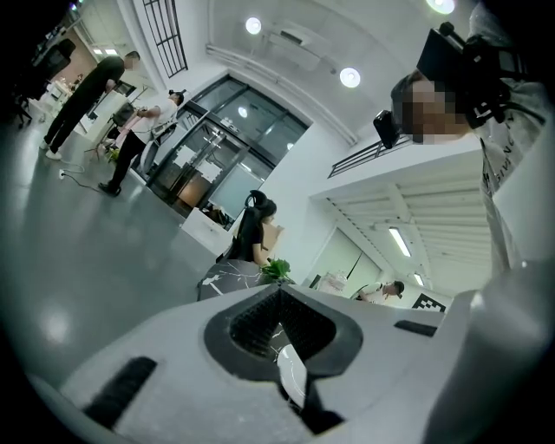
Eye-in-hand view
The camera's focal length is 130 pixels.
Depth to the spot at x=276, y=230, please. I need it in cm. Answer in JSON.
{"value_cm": 317.2}
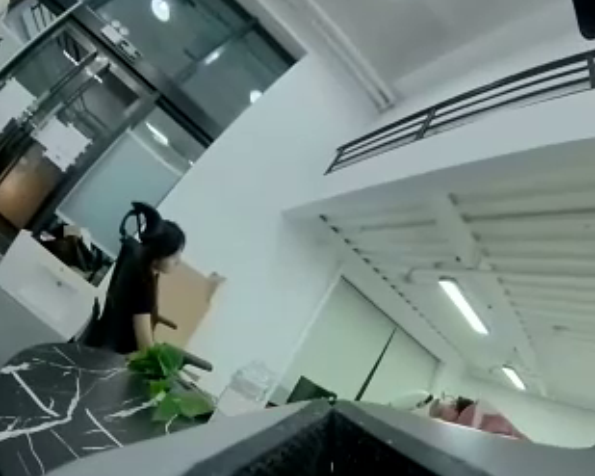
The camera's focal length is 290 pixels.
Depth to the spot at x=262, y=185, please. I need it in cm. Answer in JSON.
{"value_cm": 360.5}
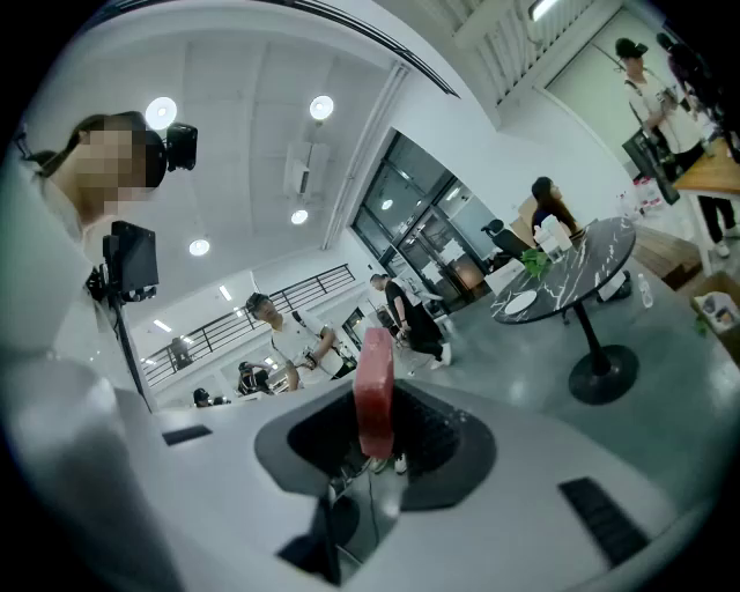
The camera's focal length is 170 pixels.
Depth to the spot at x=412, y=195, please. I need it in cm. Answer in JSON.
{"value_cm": 419.6}
